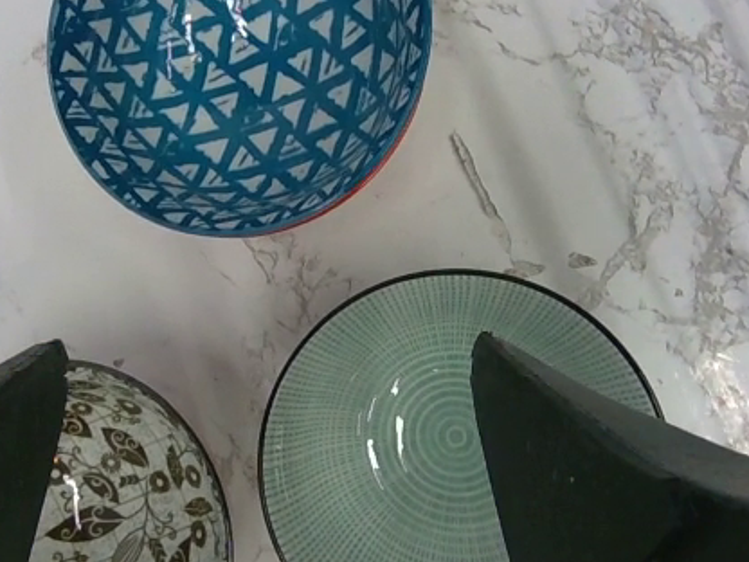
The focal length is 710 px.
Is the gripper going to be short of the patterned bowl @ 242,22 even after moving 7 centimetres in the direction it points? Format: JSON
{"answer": true}
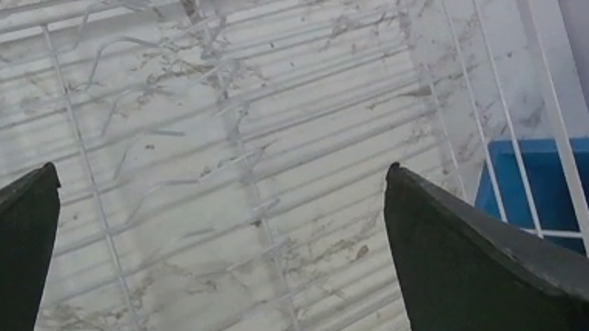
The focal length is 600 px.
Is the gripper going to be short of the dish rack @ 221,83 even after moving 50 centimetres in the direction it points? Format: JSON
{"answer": false}
